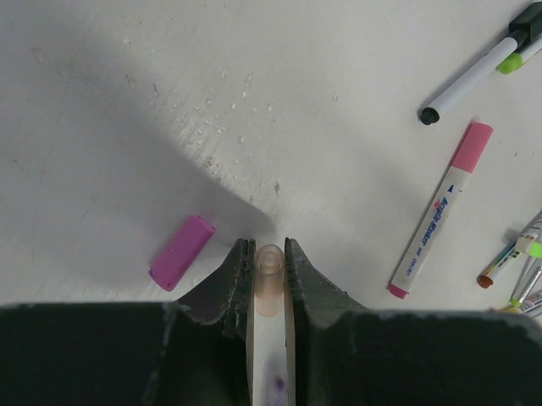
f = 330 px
Input: From the tips of the fingers, how far forward along the approach axis is the grey pen near (517,295), in millimetres? Format: JSON
Output: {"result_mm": 73}
Input: How far is the pink cap near (175,258) from my fingertips, in millimetres? Format: JSON
Output: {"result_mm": 42}
Input: Relative to the hand, does the grey pen near (517,295) fall on the left or right? Format: JSON
Output: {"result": "right"}
